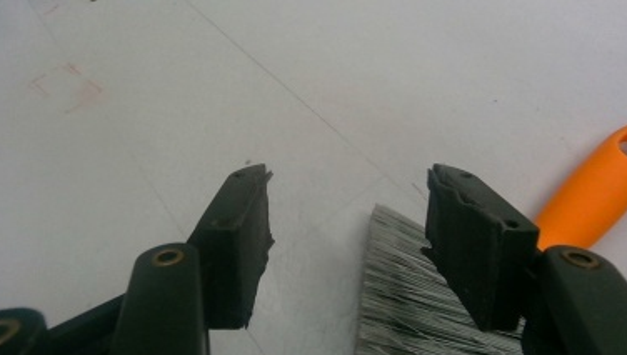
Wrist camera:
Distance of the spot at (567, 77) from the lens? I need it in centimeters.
~21.4 cm
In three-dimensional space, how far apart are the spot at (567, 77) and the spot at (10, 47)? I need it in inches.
~14.0 in
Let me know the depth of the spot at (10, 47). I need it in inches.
~9.5 in
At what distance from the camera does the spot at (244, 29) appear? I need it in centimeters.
~24.7 cm
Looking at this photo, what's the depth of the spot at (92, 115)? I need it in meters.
~0.206 m
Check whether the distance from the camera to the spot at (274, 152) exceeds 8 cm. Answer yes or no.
yes
